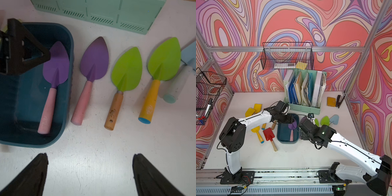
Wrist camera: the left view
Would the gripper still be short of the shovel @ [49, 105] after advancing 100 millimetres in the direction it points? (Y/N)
Y.
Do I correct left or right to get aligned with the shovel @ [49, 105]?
Left.
